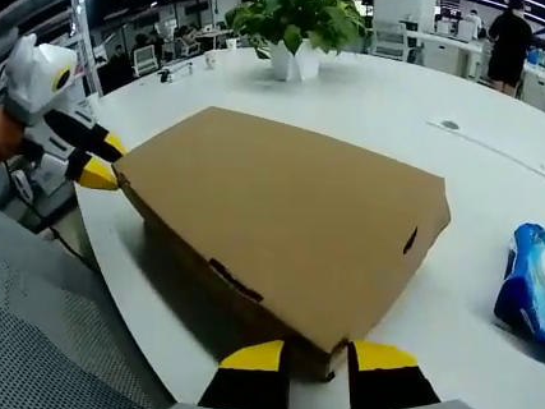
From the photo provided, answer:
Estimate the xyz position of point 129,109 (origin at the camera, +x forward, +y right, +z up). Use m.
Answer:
(0.826, -0.522, 0.342)

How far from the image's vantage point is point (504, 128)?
1.410 ft

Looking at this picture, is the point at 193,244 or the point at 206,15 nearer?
the point at 193,244

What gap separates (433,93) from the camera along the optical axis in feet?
1.941

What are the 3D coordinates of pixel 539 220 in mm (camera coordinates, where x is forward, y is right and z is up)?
(225, 352, -13)

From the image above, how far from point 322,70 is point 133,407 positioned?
0.926 m

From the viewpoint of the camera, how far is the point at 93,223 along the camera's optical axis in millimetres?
349

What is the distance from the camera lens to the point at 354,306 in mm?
112

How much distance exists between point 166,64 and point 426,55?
4945 millimetres

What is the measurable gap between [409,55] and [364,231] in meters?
3.462

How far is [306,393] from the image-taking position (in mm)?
155

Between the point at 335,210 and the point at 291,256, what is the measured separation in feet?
0.140

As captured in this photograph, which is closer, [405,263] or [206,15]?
[405,263]

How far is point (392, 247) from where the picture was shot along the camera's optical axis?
0.134 meters

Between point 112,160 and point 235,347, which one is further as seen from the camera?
point 112,160

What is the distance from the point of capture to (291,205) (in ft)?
0.542

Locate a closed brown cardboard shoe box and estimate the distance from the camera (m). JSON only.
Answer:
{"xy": [283, 216], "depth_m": 0.158}

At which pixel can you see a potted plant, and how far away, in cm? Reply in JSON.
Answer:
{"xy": [295, 18], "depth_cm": 56.4}

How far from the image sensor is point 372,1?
4.136m
